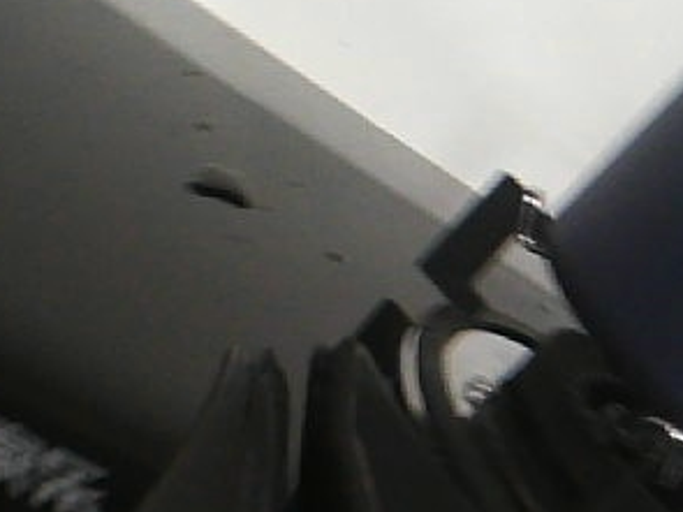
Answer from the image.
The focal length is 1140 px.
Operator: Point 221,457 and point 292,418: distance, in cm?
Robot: 17.4 cm
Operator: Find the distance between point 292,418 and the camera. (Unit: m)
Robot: 0.264 m
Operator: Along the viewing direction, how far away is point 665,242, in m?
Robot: 0.324 m
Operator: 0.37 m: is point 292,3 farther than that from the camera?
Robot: yes
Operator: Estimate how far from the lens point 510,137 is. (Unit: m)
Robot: 0.623 m
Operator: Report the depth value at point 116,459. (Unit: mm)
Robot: 260 mm
